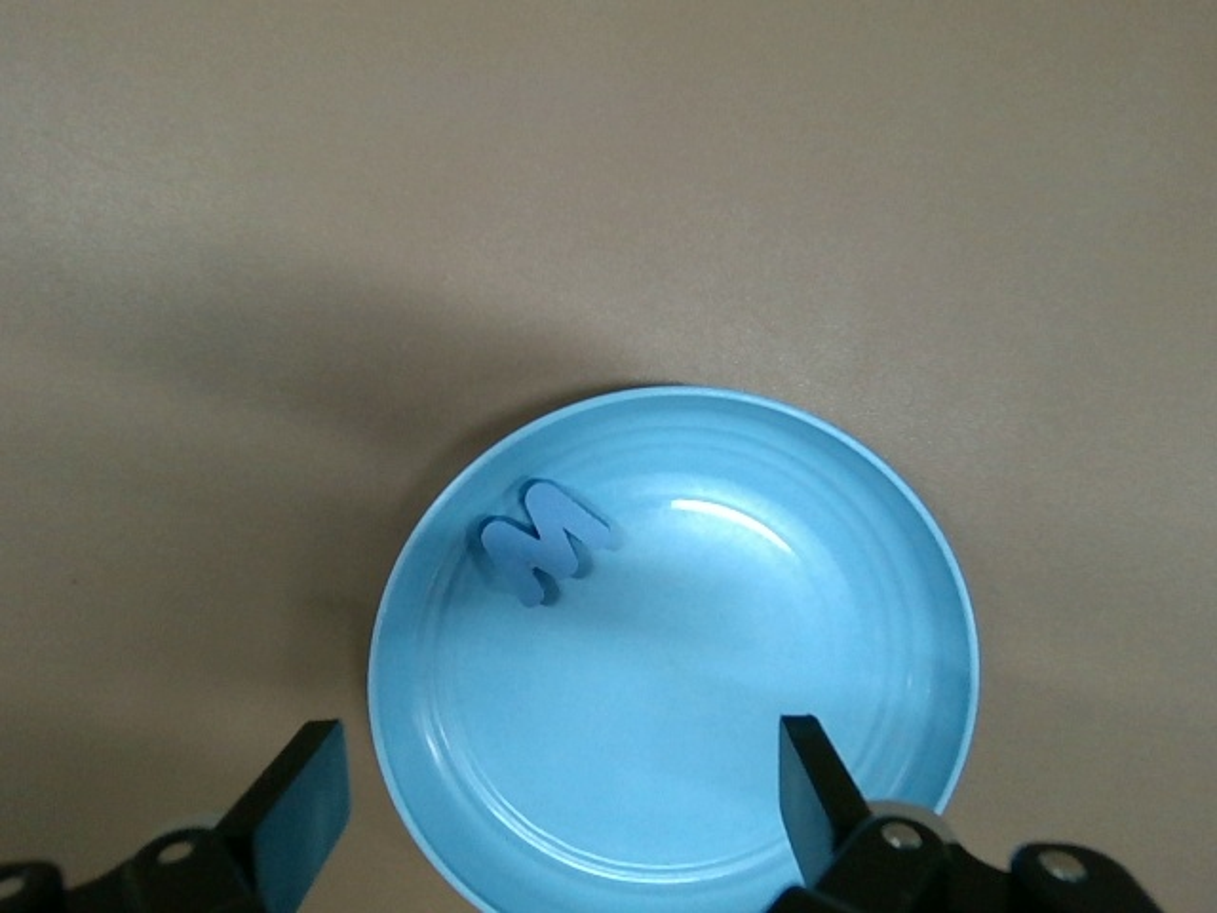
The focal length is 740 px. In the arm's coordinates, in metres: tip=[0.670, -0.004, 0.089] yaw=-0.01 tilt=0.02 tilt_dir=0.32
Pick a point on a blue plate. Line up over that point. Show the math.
Blue plate: at (577, 714)
Going straight down, the gripper lands at: (572, 605)
Gap right in the picture ≈ 0.001 m
Gap up in the picture ≈ -0.039 m
Picture right, in the arm's axes = (cos(yaw), sin(yaw)) = (cos(-0.01), sin(-0.01)) = (1.000, -0.010)
Picture up, in the arm's axes = (-sin(yaw), cos(yaw)) = (0.010, 1.000)
Move = gap right · picture right + gap up · picture up = 0.001 · (1.000, -0.010) + (-0.039) · (0.010, 1.000) = (0.001, -0.039) m
New position = tip + move = (0.670, -0.004) + (0.001, -0.039) = (0.671, -0.043) m
Length of the move = √(0.001² + (-0.039)²) = 0.039 m
Already lined up (within 0.02 m)? 0.039 ≥ 0.02, so no
